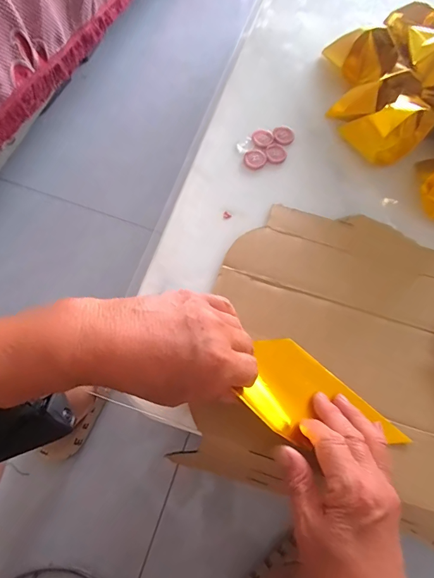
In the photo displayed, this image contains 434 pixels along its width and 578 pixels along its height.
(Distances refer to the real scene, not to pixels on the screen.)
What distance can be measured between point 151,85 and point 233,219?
1066mm

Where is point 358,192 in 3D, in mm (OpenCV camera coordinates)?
(161, -110, 429)

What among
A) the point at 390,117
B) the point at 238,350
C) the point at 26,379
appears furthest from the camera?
the point at 390,117

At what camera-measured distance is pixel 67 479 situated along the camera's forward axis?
681mm

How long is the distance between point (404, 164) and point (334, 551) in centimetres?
40.5

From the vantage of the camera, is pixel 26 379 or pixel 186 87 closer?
pixel 26 379

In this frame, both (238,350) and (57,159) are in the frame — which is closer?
(238,350)

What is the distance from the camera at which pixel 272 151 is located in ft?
1.428

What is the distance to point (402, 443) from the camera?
0.327 meters

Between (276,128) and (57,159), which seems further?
(57,159)

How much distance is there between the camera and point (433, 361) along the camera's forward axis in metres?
0.352

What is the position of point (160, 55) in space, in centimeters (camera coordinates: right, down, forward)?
(-18.4, -75.8, 122.7)

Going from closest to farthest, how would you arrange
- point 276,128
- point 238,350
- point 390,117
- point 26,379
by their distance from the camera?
point 26,379, point 238,350, point 390,117, point 276,128

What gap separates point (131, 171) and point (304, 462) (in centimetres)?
123.4

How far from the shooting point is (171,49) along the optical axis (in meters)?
1.233

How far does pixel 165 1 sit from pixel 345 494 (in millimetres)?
1427

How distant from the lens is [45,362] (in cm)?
22.3

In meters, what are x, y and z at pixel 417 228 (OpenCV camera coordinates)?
(0.220, -0.066, 0.414)

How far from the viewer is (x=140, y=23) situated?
46.89 inches

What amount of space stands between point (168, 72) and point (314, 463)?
1.318m

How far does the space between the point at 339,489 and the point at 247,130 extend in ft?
1.250

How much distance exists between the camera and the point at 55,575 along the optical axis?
63.3 centimetres

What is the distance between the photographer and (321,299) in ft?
1.222
